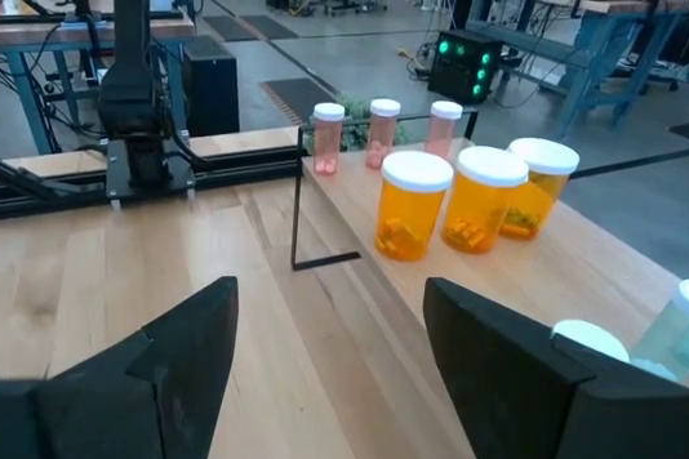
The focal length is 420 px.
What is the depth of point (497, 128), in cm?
306.4
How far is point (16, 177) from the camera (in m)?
0.54
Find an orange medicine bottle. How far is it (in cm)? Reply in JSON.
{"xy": [416, 172], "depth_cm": 27.2}
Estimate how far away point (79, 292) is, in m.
0.46
